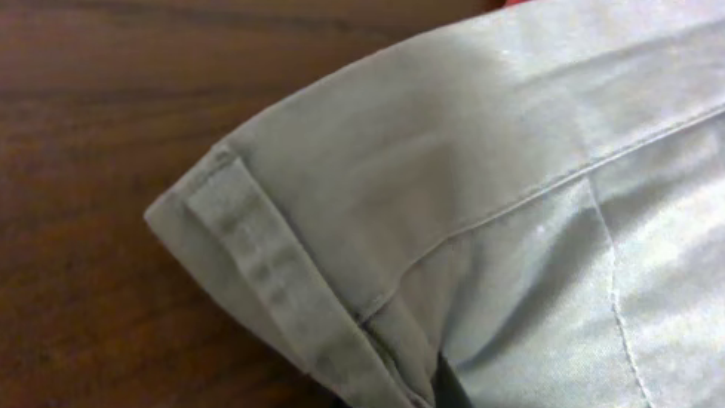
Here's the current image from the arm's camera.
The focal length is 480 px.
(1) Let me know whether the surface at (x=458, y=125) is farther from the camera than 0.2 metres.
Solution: nope
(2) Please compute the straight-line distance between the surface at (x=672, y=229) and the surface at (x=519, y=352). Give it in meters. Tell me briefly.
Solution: Roughly 0.060 metres in a straight line.
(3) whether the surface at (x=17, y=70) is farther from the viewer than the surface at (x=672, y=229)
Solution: nope
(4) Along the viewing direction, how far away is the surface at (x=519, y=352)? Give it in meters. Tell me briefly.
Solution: Around 0.108 metres.
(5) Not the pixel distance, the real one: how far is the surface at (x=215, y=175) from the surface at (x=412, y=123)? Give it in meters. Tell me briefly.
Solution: They're about 0.043 metres apart.
